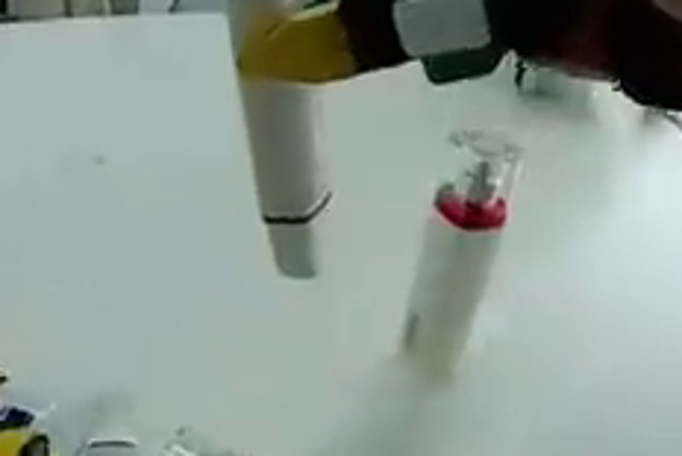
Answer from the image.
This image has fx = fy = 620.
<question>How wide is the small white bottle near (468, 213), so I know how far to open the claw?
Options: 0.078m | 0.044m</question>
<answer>0.044m</answer>
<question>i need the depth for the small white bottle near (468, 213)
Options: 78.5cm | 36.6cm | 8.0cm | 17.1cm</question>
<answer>36.6cm</answer>
